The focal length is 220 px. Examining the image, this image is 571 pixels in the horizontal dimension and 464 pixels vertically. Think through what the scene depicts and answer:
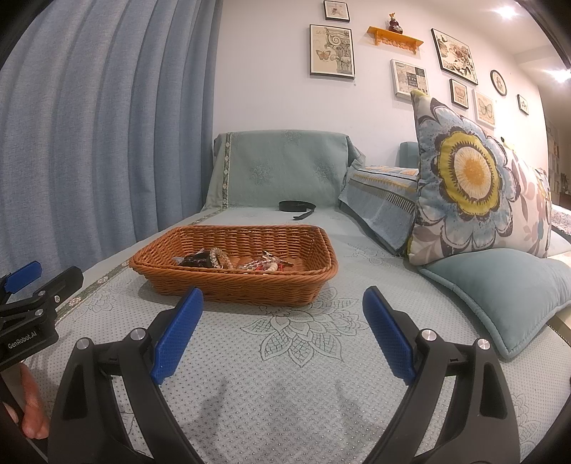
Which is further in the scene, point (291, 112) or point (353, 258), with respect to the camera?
point (291, 112)

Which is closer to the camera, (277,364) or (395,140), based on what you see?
(277,364)

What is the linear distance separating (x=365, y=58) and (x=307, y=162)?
0.944m

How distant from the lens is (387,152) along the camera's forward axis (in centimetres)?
129.4

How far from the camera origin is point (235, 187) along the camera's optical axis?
3.895 ft

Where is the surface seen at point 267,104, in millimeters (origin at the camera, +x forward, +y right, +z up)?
(1248, -111, 820)

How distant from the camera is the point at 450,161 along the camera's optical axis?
0.317m

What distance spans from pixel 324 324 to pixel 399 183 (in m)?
0.510

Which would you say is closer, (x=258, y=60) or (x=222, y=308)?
(x=222, y=308)

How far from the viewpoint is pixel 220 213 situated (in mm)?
991

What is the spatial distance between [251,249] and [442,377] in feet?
1.257

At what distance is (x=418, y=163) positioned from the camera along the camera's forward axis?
390 millimetres

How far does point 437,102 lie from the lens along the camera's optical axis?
329 millimetres

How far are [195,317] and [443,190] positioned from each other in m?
0.436

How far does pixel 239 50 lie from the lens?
113.1cm

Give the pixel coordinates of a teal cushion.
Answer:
(506, 292)

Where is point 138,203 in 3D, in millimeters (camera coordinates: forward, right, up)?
(698, -557, 108)

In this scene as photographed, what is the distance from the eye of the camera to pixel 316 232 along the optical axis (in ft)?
1.258
